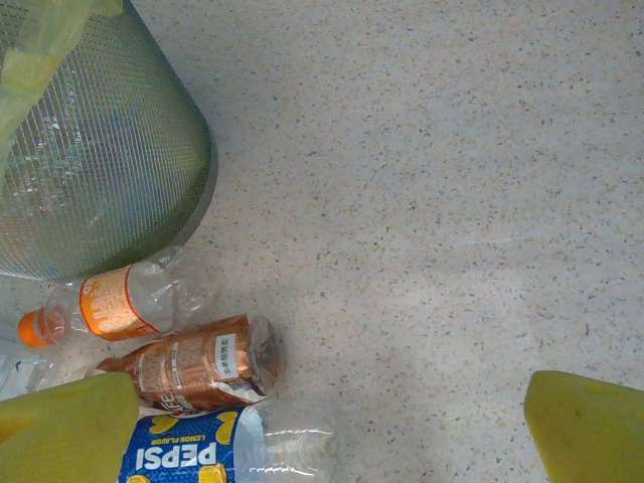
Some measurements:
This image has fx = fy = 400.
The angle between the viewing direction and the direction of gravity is 21 deg.
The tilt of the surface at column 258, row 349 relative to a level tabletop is 81 deg.
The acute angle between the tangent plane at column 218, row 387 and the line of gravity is 44 deg.
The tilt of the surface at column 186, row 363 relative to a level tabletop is 9 deg.
